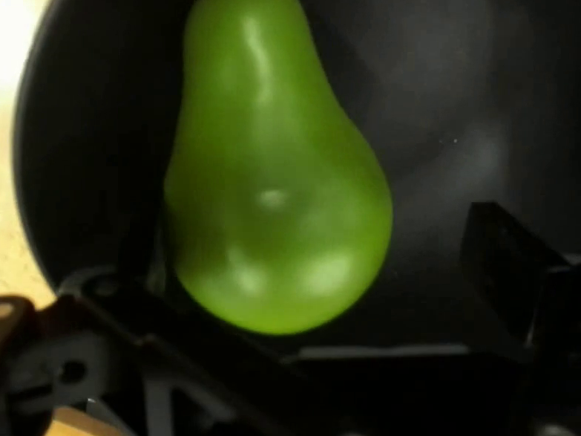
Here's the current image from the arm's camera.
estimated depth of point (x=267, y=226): 0.128 m
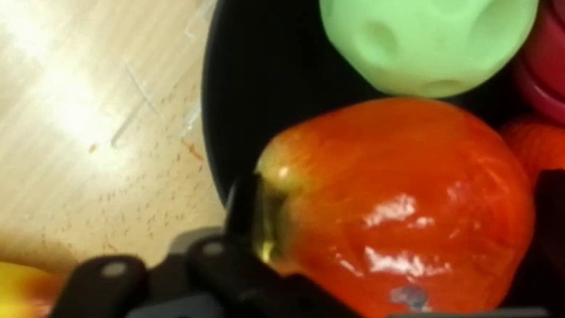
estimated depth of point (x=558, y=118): 0.163 m
